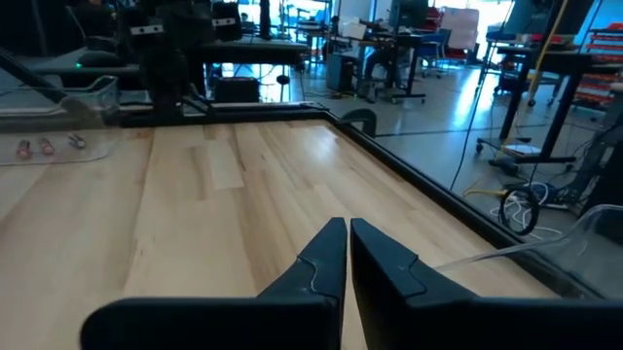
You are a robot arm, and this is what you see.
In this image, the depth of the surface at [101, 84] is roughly 57.1 cm.
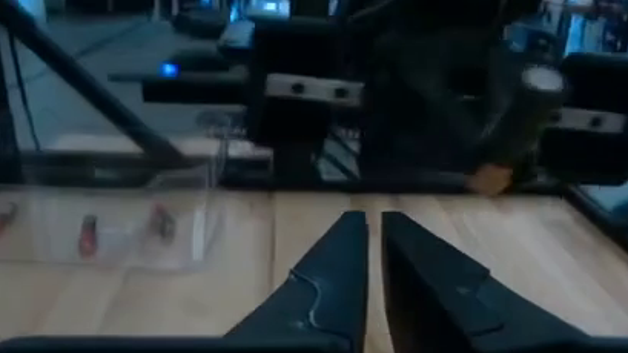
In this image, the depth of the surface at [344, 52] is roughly 22.0 cm.
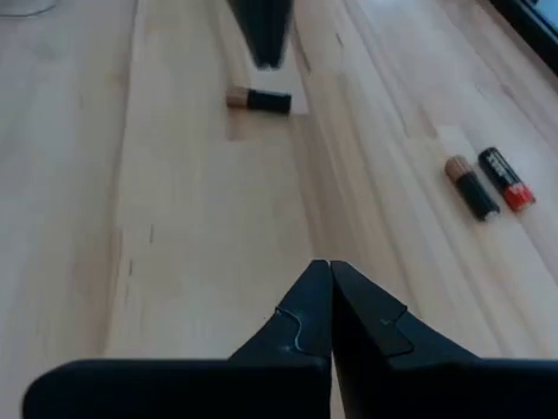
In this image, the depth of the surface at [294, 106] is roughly 29.9 cm.
